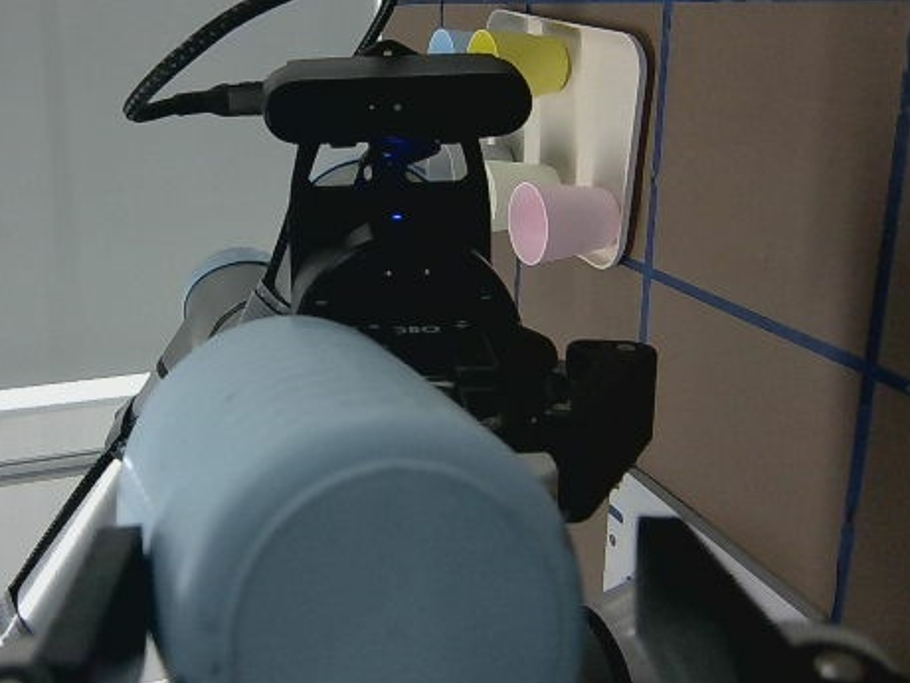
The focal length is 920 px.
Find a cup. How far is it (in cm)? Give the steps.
Pixel: (558, 222)
Opposite edges: (509, 223), (620, 223)
Span in the image = 620 − 509 = 111 px
Physical span ≈ 10.2 cm
Depth = focal length × physical span / span in the image = 920 × 10.2 / 111 = 84.5 cm
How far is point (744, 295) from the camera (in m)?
0.708
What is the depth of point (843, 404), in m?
0.622
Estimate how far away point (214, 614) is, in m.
0.128
